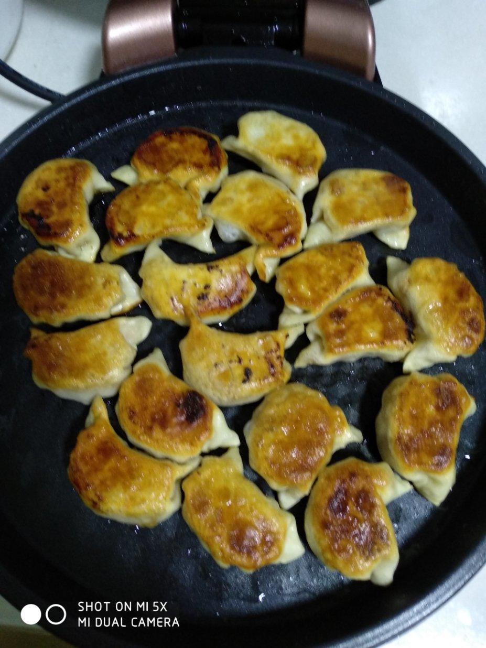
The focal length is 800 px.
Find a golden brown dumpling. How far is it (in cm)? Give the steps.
Position in the image: (423, 430)
Edges: (422, 373), (424, 496)
Span in the image = √((424 - 422)² + (496 - 373)²) = 123 px
Physical span ≈ 7.1 cm
Distance = focal length × physical span / span in the image = 800 × 7.1 / 123 = 46.2 cm
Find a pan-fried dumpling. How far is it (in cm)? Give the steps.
Position in the image: (355, 519)
Edges: (350, 458), (360, 580)
Span in the image = √((360 - 350)² + (580 - 458)²) = 122 px
Physical span ≈ 7.0 cm
Distance = focal length × physical span / span in the image = 800 × 7.0 / 122 = 45.9 cm
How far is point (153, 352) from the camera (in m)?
0.484
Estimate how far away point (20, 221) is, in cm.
49.6
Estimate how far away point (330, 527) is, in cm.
45.4
